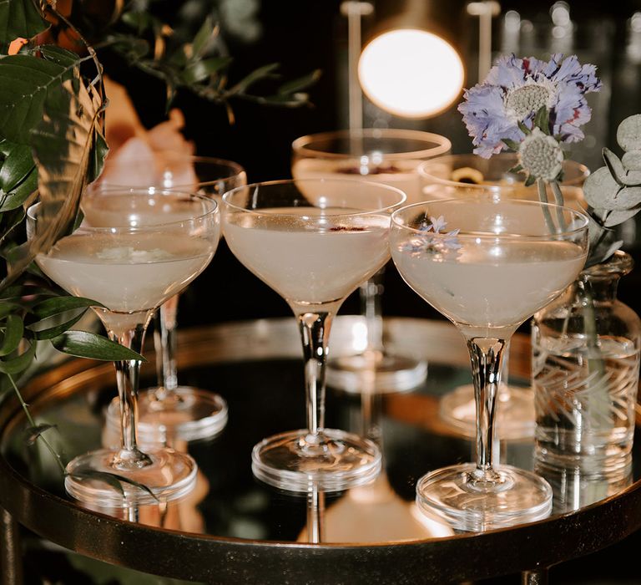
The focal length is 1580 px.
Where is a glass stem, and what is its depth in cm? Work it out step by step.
Pixel: (486, 399)
Endpoints: (486, 338), (486, 481)
Apparent size = 481 - 338 = 143 px
Actual size ≈ 7.1 cm
Depth = focal length × actual size / apparent size = 1580 × 7.1 / 143 = 78.4 cm
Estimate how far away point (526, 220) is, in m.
0.770
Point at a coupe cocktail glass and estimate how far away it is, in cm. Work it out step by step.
Pixel: (487, 310)
Endpoints: (482, 528), (490, 197)
Apparent size = √((490 - 482)² + (528 - 197)²) = 331 px
Actual size ≈ 15.7 cm
Depth = focal length × actual size / apparent size = 1580 × 15.7 / 331 = 74.9 cm
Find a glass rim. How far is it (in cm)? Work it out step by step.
Pixel: (492, 236)
Endpoints: (392, 216), (588, 221)
Apparent size = √((588 - 392)² + (221 - 216)²) = 196 px
Actual size ≈ 9.3 cm
Depth = focal length × actual size / apparent size = 1580 × 9.3 / 196 = 75.0 cm
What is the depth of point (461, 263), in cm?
72.0
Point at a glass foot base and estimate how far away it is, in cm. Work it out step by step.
Pixel: (482, 500)
Endpoints: (416, 495), (550, 500)
Apparent size = √((550 - 416)² + (500 - 495)²) = 134 px
Actual size ≈ 6.6 cm
Depth = focal length × actual size / apparent size = 1580 × 6.6 / 134 = 77.8 cm
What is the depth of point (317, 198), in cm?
86.1
